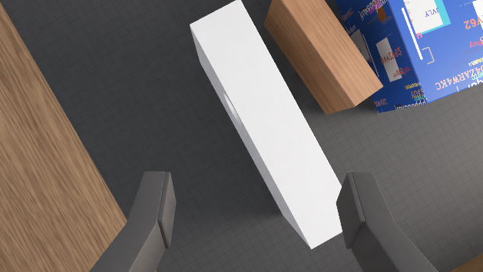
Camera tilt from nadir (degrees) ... 3
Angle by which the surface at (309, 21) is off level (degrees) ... 0
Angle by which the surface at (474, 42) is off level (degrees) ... 0
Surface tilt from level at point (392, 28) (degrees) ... 90
